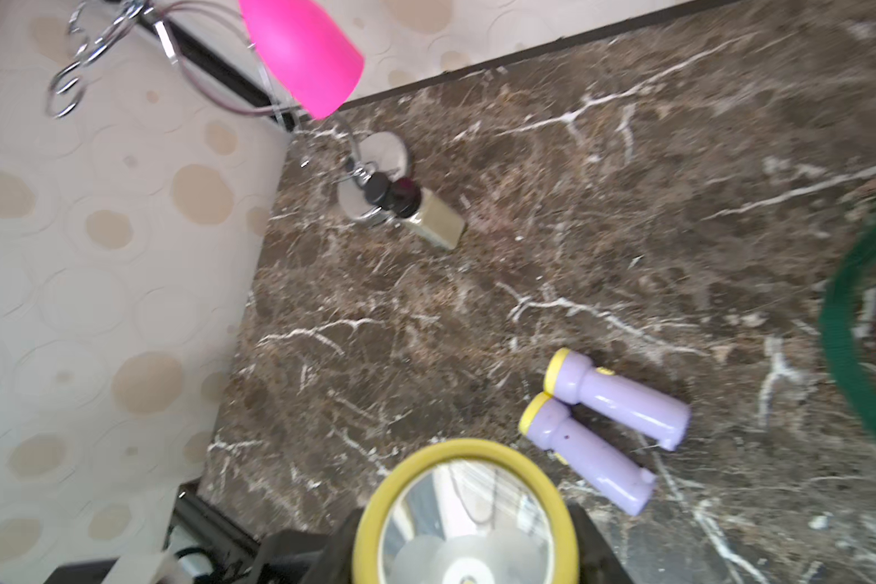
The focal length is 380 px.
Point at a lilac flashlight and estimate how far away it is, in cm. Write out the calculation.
Pixel: (634, 404)
Opposite edges: (608, 417), (626, 378)
Span in the image = √((626 − 608)² + (417 − 378)²) = 43 px
Physical span ≈ 3.7 cm
Depth = focal length × physical span ÷ span in the image = 380 × 3.7 ÷ 43 = 32.7 cm
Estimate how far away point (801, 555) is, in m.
0.278
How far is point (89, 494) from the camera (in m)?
0.612
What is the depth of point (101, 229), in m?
0.597
